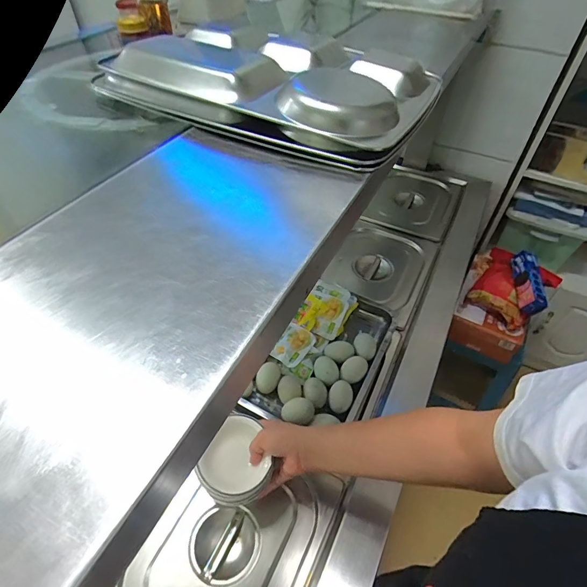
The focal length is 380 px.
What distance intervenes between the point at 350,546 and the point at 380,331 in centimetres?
41.0

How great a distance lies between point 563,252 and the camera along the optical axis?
4.476 feet

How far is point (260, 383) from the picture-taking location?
70.9 cm

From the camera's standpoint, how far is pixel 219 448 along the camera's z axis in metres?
0.579

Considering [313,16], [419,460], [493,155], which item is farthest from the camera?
[493,155]

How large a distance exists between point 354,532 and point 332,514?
0.042 metres

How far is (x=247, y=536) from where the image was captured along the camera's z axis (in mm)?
560

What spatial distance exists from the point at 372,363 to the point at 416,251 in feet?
1.388

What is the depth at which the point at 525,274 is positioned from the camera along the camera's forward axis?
114.7 centimetres

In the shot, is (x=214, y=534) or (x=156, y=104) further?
(x=214, y=534)

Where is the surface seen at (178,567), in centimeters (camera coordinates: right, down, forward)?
(-16.4, 39.2, 54.2)

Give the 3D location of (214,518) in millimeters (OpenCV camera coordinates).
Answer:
(-121, 343, 577)

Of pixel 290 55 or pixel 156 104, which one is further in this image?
pixel 290 55

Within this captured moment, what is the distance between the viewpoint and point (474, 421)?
0.411 metres

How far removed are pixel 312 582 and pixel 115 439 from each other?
853 mm

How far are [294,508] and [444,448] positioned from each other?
304 mm

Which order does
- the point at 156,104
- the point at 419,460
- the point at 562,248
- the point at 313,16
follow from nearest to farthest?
the point at 156,104 < the point at 419,460 < the point at 313,16 < the point at 562,248

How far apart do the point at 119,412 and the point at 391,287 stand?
37.25 inches

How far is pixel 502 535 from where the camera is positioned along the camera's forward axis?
264mm

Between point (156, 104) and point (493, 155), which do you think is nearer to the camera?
point (156, 104)

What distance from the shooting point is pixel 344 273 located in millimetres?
934

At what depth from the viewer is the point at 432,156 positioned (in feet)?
4.266

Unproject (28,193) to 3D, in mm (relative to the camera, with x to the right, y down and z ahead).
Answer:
(-1009, -379, 1442)
